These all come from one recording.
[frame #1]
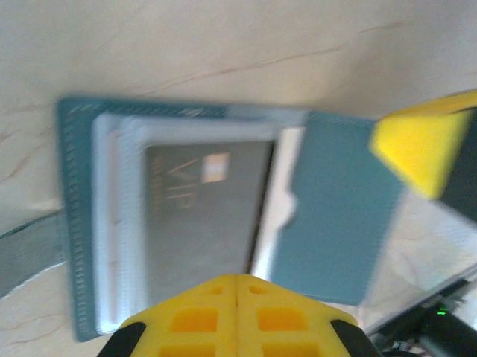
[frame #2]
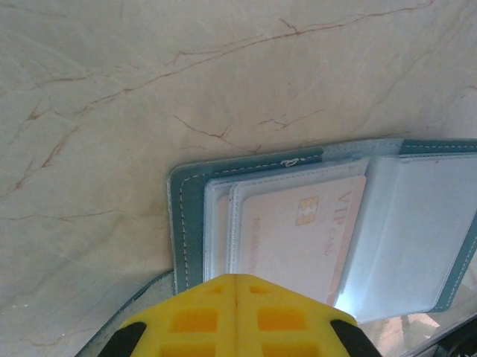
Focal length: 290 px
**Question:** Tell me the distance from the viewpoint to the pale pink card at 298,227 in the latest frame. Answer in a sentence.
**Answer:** It's roughly 110 mm from the lens.

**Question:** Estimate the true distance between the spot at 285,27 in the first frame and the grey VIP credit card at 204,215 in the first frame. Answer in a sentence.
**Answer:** The distance is about 84 mm.

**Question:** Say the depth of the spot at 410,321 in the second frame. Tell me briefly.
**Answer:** Maybe 238 mm.

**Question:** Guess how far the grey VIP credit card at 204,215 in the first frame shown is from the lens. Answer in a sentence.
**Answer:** Its depth is about 124 mm.

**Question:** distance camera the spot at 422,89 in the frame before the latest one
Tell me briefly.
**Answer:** 180 mm or so.

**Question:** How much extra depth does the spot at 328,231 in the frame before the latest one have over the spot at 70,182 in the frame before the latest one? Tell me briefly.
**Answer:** Just about 50 mm.

